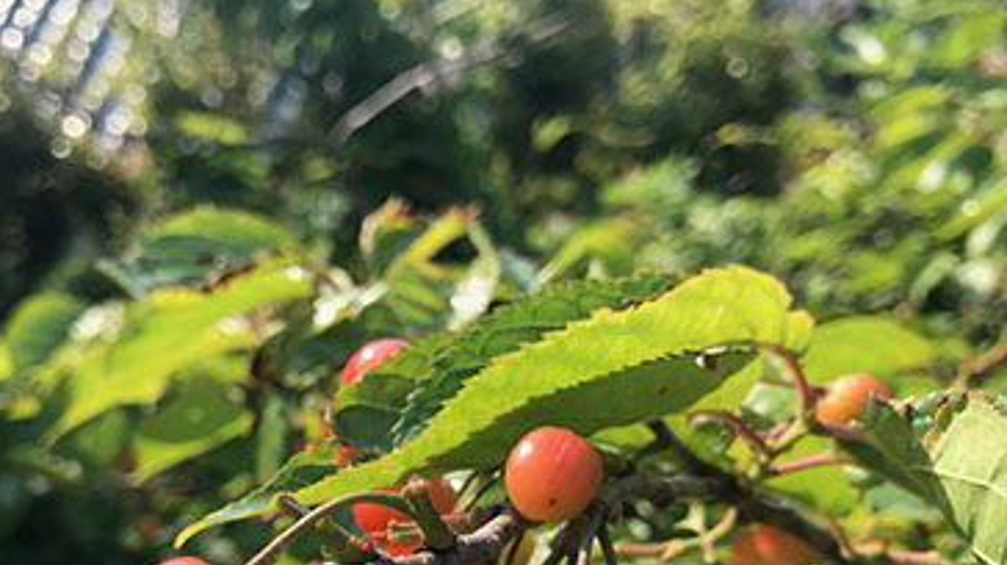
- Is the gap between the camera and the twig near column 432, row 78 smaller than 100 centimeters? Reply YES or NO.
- YES
